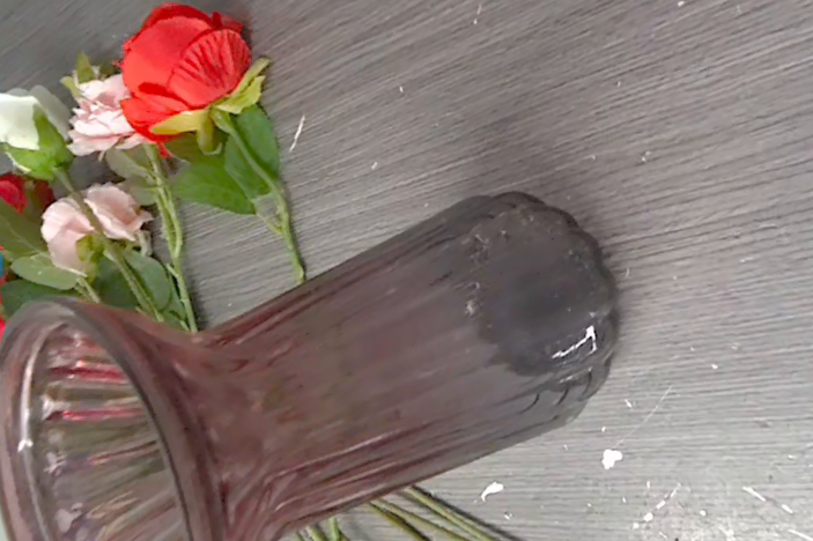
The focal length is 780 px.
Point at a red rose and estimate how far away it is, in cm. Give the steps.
Pixel: (184, 63)
Edges: (131, 125), (223, 16)
Apparent size = sqrt((223 - 131)**2 + (125 - 16)**2) = 143 px
Real size ~ 7.8 cm
Distance = focal length * real size / apparent size = 780 * 7.8 / 143 = 42.5 cm
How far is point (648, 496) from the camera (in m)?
0.35
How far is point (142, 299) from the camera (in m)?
0.52
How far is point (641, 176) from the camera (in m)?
0.33
